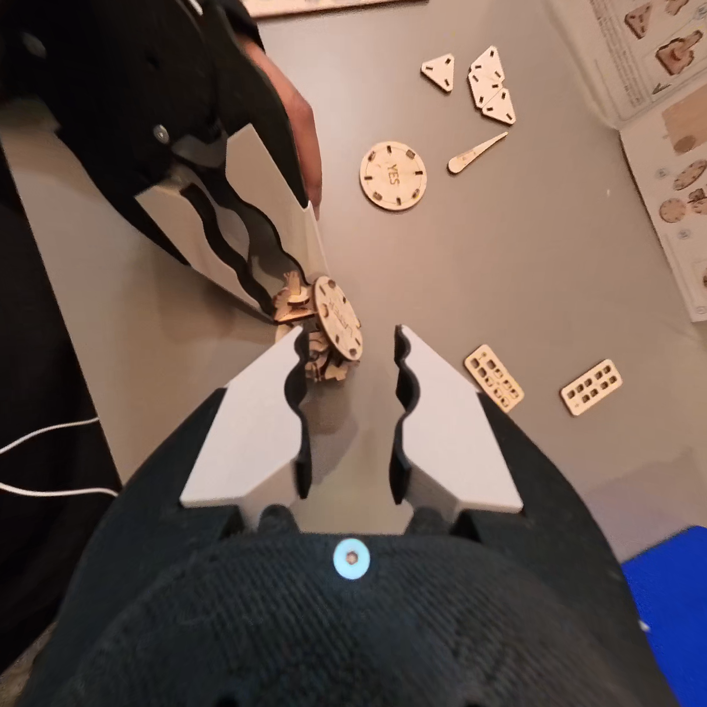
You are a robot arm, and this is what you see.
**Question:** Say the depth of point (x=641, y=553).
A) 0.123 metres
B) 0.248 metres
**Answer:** B) 0.248 metres

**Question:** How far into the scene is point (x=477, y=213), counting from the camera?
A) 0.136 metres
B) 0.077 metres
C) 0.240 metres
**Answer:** C) 0.240 metres

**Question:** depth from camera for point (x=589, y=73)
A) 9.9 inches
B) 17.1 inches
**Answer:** A) 9.9 inches

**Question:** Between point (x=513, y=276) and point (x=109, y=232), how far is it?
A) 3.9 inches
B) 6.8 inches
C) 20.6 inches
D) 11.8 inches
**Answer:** D) 11.8 inches

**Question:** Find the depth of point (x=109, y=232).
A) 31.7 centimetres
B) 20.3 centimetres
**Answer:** B) 20.3 centimetres

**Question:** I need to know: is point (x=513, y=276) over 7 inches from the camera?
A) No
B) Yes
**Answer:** B) Yes

